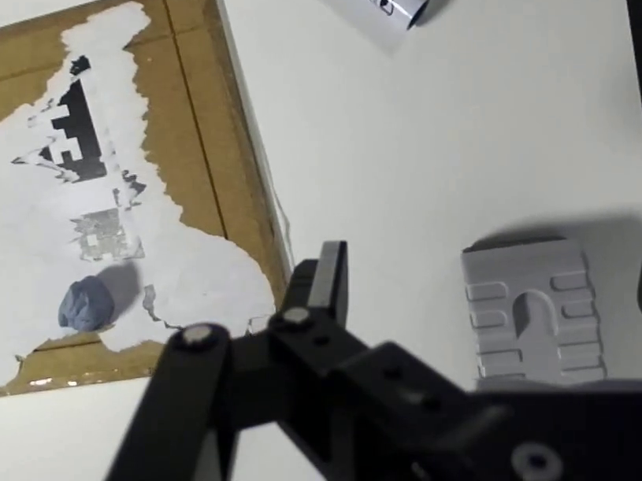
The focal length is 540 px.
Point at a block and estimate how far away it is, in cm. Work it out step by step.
Pixel: (535, 324)
Edge pixels: (471, 322), (595, 304)
Apparent span = √((595 - 471)² + (322 - 304)²) = 125 px
Actual span ≈ 5.2 cm
Distance = focal length × actual span / apparent span = 540 × 5.2 / 125 = 22.5 cm
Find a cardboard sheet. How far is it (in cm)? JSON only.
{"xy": [196, 127], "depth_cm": 28.6}
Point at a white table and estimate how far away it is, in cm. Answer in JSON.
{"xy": [484, 112], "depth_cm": 26.6}
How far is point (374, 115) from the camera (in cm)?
27.4
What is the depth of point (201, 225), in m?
0.295
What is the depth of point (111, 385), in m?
0.325
